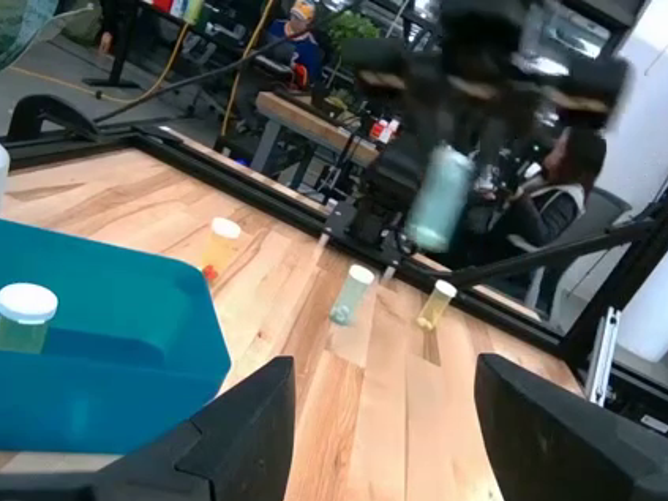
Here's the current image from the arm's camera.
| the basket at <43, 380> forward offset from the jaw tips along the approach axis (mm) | 117 |
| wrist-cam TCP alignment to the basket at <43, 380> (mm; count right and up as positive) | (-155, -68) |
